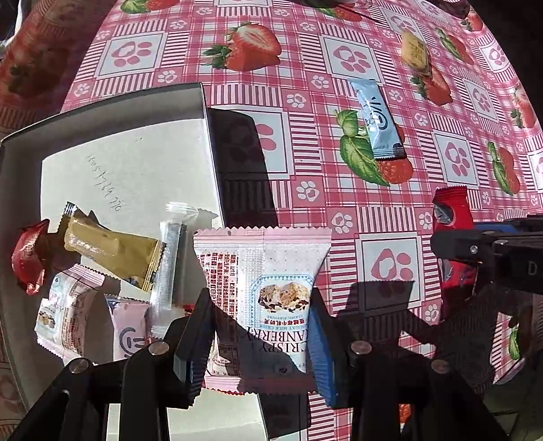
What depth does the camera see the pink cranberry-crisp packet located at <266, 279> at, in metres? 0.117
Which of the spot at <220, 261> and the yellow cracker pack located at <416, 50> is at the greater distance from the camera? yellow cracker pack located at <416, 50>
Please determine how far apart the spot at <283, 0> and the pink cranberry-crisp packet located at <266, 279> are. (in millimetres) 368
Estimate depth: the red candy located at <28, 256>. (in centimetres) 15.3
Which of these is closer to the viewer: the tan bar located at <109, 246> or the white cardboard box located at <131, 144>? tan bar
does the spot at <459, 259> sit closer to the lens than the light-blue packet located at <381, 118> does yes
